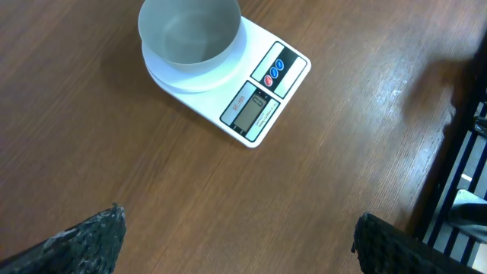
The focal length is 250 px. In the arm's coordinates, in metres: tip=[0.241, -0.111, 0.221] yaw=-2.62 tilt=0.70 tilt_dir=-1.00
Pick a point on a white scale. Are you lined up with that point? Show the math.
White scale: at (239, 94)
Where the gripper would land if it went straight down: (250, 206)
Gap right in the image ≈ -0.015 m
Gap up in the image ≈ 0.145 m
Image right, in the arm's axes = (cos(yaw), sin(yaw)) = (cos(-2.62), sin(-2.62)) = (-0.867, -0.498)
Image up, in the arm's axes = (-sin(yaw), cos(yaw)) = (0.498, -0.867)
Move = gap right × image right + gap up × image up = -0.015 × (-0.867, -0.498) + 0.145 × (0.498, -0.867) = (0.085, -0.118) m
Goal = tip + move = (0.241, -0.111) + (0.085, -0.118) = (0.326, -0.229) m
Length of the move = √(0.085² + (-0.118)²) = 0.145 m
Lined up (within 0.02 m)? 0.145 ≥ 0.02, so no
